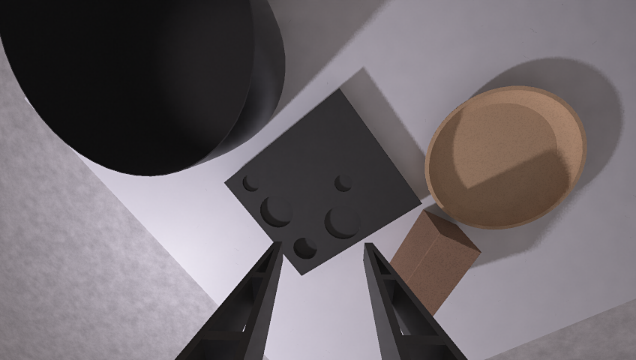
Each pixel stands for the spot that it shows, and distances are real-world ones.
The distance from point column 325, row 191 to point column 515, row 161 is 236 mm.
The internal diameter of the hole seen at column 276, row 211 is 48 mm.
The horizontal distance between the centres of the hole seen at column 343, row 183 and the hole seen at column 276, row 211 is 103 mm.
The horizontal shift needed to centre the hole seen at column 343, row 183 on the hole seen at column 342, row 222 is 56 mm.
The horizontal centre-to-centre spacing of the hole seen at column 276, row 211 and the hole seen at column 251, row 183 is 53 mm.
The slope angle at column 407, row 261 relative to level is 90°.
